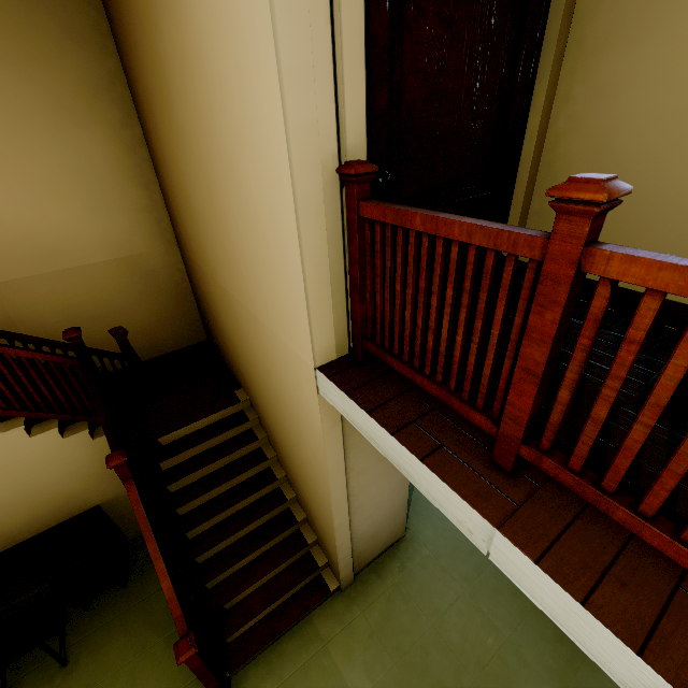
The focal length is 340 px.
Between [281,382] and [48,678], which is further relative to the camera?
[48,678]

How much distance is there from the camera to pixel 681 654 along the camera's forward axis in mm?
919

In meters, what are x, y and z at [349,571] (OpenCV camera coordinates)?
(0.06, 2.38, 3.59)

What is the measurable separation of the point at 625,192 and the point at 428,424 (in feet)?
3.76

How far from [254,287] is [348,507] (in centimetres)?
211

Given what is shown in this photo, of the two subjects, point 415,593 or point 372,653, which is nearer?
point 372,653

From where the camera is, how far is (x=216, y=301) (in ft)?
12.4

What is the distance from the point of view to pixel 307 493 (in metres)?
3.39

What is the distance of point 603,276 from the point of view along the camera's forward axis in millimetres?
905

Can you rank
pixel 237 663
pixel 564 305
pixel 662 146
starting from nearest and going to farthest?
pixel 564 305 < pixel 662 146 < pixel 237 663

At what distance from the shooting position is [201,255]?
3598mm

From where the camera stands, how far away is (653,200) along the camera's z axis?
2115 mm

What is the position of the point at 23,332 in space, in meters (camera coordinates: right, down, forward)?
(-3.76, -0.13, 4.03)

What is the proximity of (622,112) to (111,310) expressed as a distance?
211 inches

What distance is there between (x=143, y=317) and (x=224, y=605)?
11.8 feet

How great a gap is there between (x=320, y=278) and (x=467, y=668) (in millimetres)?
3772

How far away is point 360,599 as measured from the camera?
143 inches

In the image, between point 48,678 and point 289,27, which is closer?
point 289,27

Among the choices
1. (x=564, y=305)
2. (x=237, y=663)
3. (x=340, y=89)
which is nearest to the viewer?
(x=564, y=305)

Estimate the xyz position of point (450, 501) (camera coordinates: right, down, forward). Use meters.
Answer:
(0.43, 0.64, 1.39)

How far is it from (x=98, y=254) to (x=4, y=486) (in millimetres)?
2592

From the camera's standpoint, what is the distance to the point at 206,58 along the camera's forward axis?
181cm

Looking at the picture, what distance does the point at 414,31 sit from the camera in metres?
1.71
